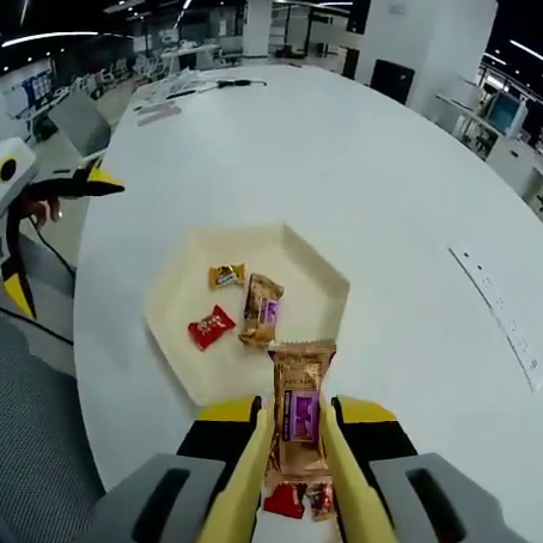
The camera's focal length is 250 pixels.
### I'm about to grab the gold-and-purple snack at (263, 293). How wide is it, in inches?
1.2 in

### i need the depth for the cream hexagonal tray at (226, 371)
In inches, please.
9.2 in

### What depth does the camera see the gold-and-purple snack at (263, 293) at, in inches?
10.2 in

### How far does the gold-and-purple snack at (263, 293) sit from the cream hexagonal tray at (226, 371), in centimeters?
8.8 cm

